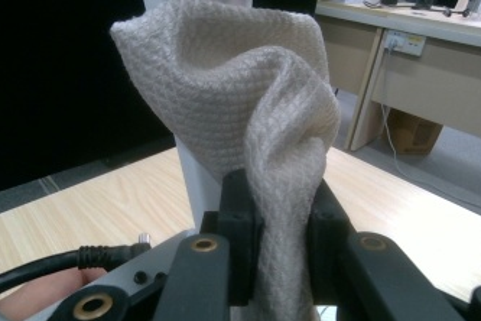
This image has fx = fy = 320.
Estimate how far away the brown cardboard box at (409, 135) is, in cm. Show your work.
Real size ≈ 27.1 cm
Edges: (389, 128), (434, 144)
Size in pixels = √((434 − 389)² + (144 − 128)²) = 48 px
Depth = focal length × real size ÷ size in pixels = 320 × 27.1 ÷ 48 = 180.7 cm
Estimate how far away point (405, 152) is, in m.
1.845
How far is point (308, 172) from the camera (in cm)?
8.8
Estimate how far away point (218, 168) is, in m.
0.101
